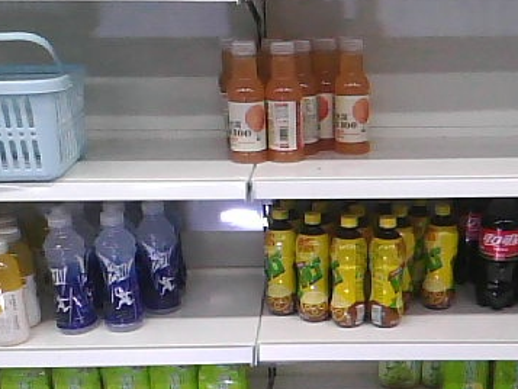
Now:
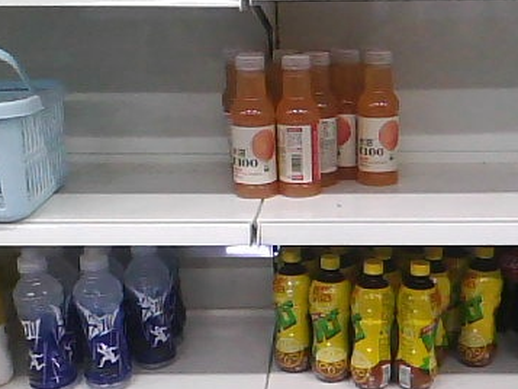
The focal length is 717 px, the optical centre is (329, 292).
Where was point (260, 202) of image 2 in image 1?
[253, 166]
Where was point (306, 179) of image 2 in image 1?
[292, 147]
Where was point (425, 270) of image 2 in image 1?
[393, 223]
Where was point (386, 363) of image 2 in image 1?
[361, 304]
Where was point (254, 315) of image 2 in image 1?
[246, 273]
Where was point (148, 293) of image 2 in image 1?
[157, 248]
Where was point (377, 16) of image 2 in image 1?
[351, 10]
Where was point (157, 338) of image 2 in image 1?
[164, 287]
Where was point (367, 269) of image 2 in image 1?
[344, 222]
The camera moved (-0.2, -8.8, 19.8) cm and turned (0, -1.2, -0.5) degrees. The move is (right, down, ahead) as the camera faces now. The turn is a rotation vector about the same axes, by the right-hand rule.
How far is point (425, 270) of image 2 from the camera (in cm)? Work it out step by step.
Match in image 1: (393, 223)
Lens distortion: small
With the camera's turn undone = (393, 223) rotated by (0, 1.2, 0.5) degrees = (409, 223)
Shift in y = 223 - 270 = -47 px
Pixels from centre = 223 - 292 = -69 px
Depth = (focal length × move down - pixels from centre × move ahead) / shift = (717 × (-8.8) - (-69) × 19.8) / (-47) = (-6309.6 - (-1366.2)) / (-47) = -4943.4 / (-47) = 105.2 cm
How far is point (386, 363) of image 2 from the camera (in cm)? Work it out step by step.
Match in image 1: (361, 304)
Lens distortion: small
With the camera's turn undone = (361, 304) rotated by (0, 1.2, 0.5) degrees = (376, 304)
Shift in y = 304 - 363 = -59 px
Pixels from centre = 304 - 292 = 12 px
Depth = (focal length × move down - pixels from centre × move ahead) / shift = (717 × (-8.8) - 12 × 19.8) / (-59) = (-6309.6 - 237.6) / (-59) = -6547.2 / (-59) = 111.0 cm
